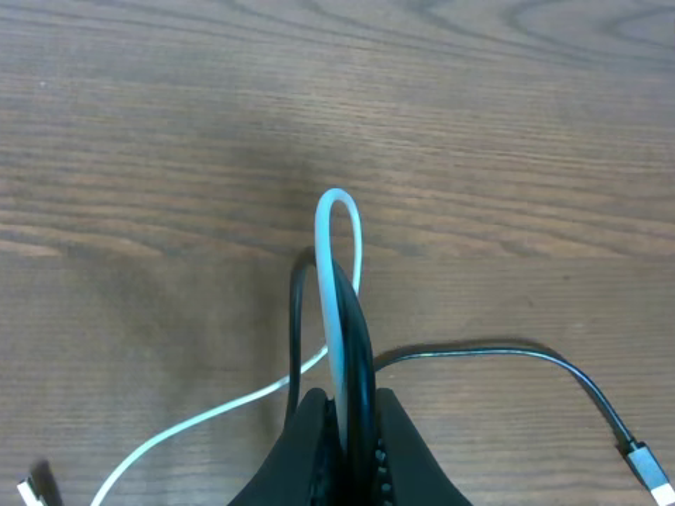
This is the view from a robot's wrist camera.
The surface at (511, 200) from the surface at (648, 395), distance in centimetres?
17.0 centimeters.
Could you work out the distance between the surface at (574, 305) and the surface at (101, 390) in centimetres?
32.0 centimeters.
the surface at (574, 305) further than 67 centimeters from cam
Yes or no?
No.
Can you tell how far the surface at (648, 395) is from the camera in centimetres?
31.1 centimeters.
